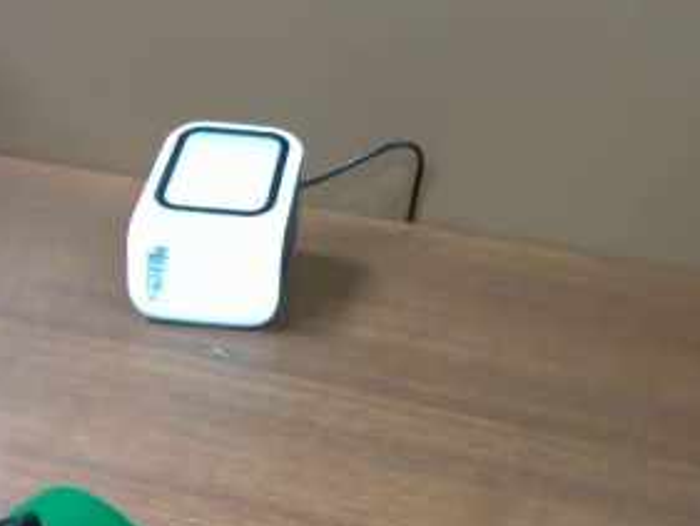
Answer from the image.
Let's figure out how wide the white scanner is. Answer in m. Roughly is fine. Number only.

0.09

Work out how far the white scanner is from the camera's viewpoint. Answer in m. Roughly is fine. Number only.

0.46

